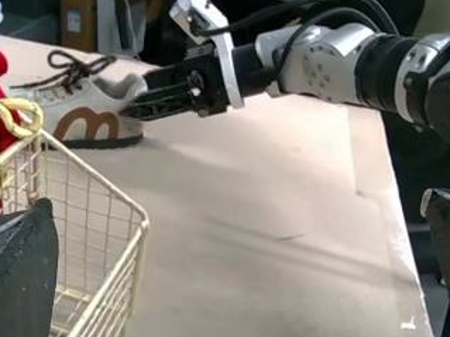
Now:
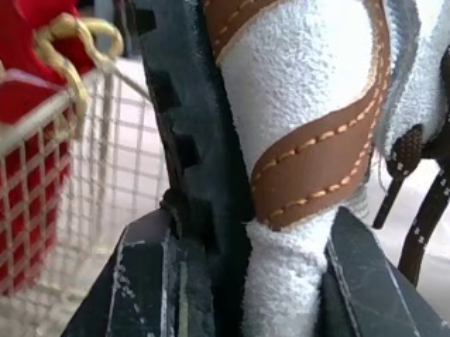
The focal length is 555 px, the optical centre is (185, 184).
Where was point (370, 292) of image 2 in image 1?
on the gripper
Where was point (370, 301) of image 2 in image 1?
on the gripper
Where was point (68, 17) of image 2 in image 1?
out of view
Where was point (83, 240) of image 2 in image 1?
hidden
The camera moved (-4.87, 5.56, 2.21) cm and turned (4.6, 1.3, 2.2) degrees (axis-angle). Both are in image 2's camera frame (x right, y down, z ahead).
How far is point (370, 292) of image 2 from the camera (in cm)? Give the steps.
Same point in image 1: it moves with the camera, so can't triangulate
Estimated depth ≈ 6.3 cm
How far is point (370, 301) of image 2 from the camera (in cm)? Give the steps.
Same point in image 1: it moves with the camera, so can't triangulate
Estimated depth ≈ 6.2 cm
